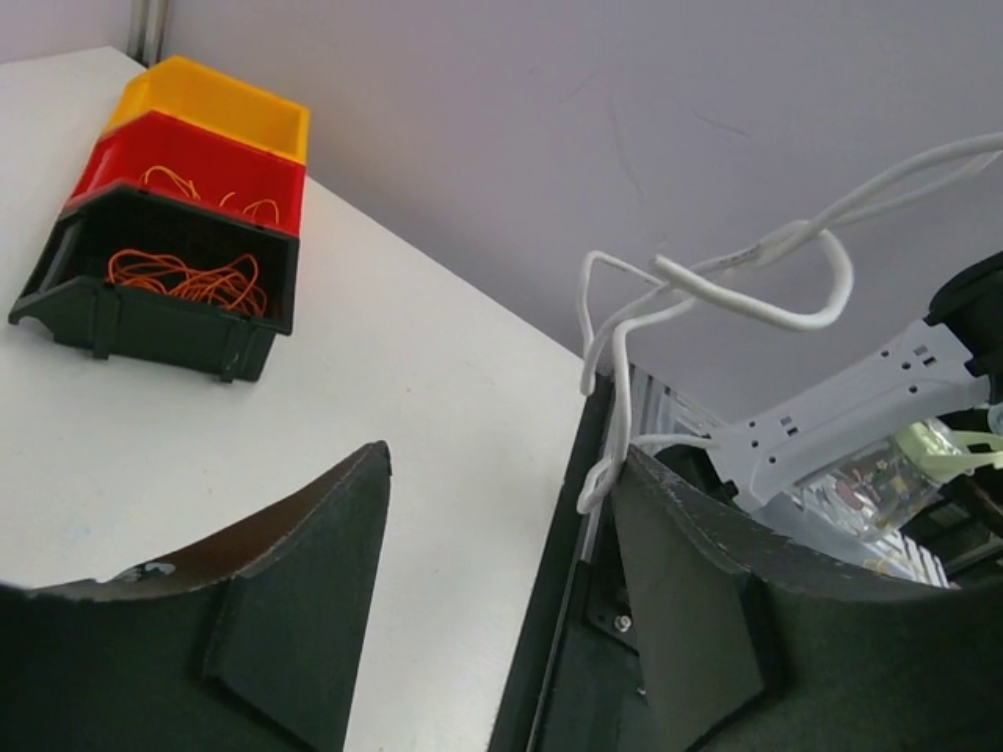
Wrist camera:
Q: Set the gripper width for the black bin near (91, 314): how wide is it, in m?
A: 0.131 m
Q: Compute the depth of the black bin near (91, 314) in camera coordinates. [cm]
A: 42.7 cm
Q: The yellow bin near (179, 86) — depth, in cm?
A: 63.7 cm
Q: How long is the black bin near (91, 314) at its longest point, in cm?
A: 19.1 cm
